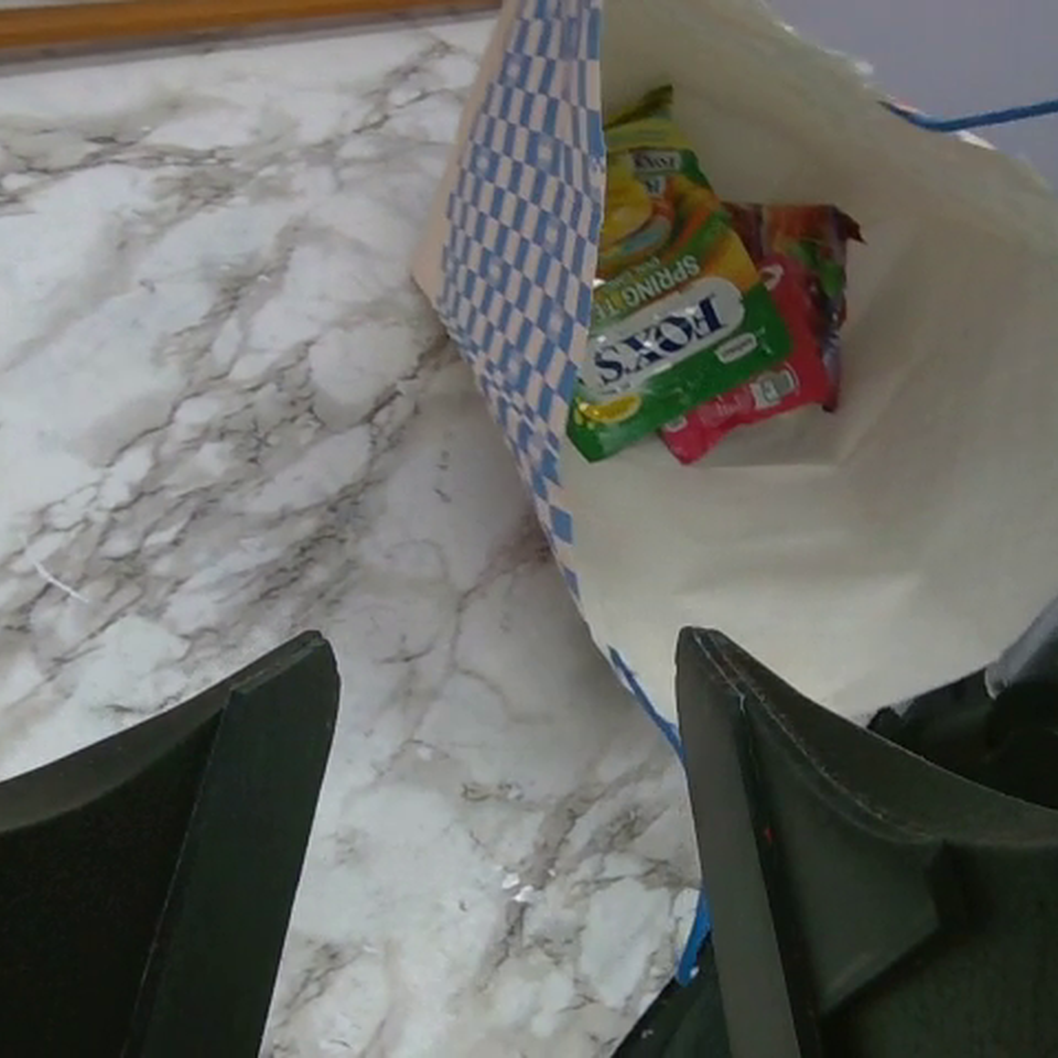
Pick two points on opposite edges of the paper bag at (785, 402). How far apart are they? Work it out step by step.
Physical size ≈ 32.7 cm
Endpoints: (450, 170), (1057, 590)
Size in the image = √((1057 − 450)² + (590 − 170)²) = 738 px
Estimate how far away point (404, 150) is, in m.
0.53
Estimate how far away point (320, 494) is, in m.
0.42
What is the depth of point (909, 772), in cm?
8.4
